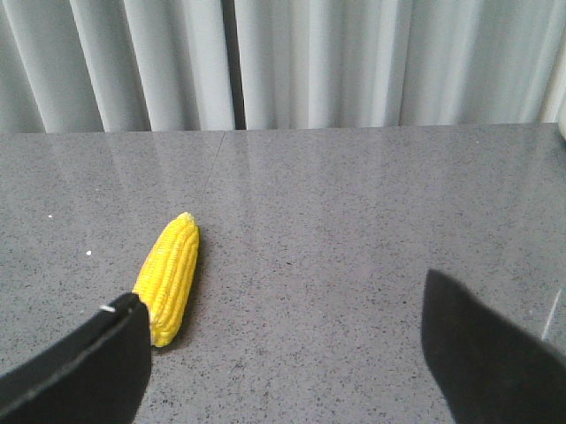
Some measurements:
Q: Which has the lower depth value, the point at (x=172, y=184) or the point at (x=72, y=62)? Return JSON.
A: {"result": "point at (x=172, y=184)"}
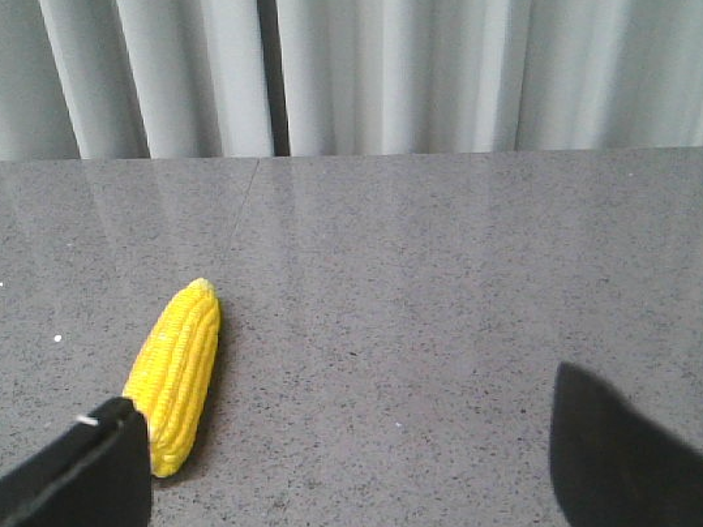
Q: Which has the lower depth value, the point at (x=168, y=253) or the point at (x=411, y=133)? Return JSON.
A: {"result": "point at (x=168, y=253)"}
